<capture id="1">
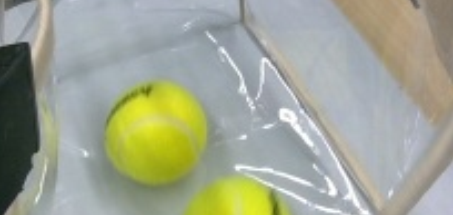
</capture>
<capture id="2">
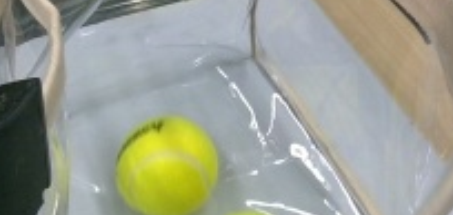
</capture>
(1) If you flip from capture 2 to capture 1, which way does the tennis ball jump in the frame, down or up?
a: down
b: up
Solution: b
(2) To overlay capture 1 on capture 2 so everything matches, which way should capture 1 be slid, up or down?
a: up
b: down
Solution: b
